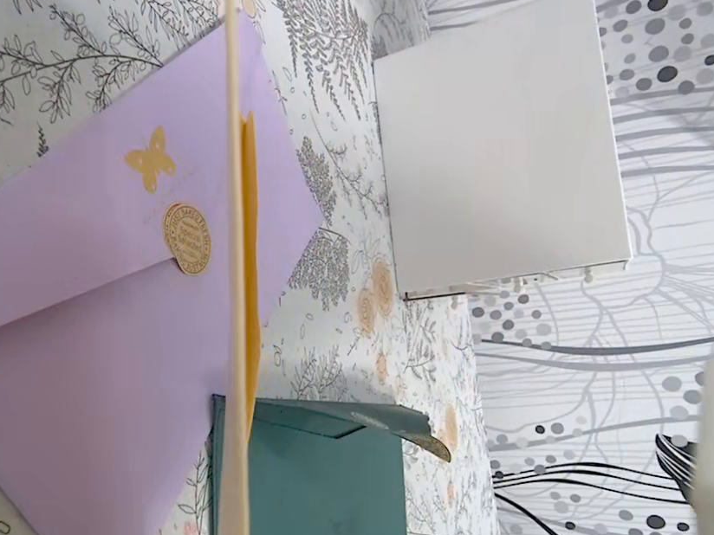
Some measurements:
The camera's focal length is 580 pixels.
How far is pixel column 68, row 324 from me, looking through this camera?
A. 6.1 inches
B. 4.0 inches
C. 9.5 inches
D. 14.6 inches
A
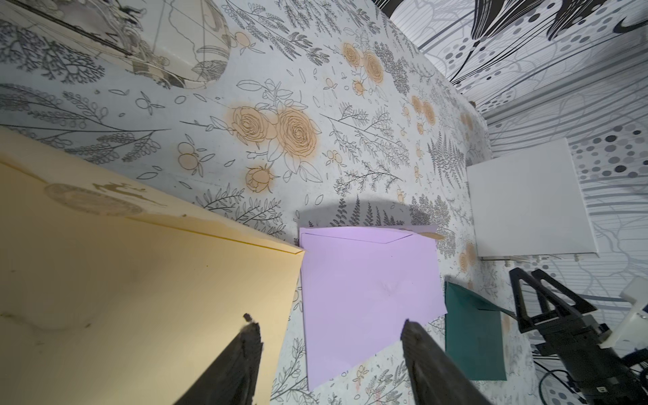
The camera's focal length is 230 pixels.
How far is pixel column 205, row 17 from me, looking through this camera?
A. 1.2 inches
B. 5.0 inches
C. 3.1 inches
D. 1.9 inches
B
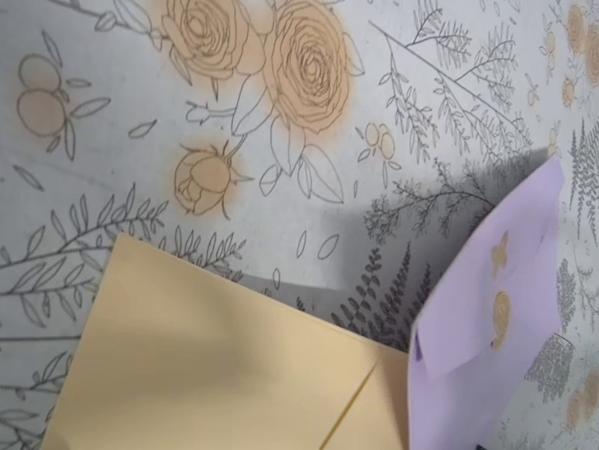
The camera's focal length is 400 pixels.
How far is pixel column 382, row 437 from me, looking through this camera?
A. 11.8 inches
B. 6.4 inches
B
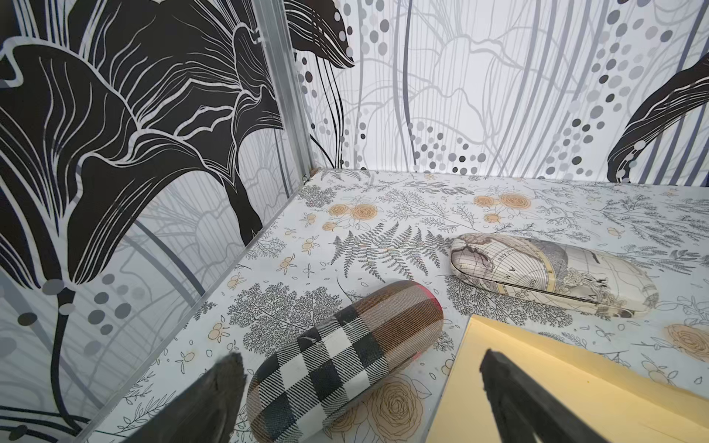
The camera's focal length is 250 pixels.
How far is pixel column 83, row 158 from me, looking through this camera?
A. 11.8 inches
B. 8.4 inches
B
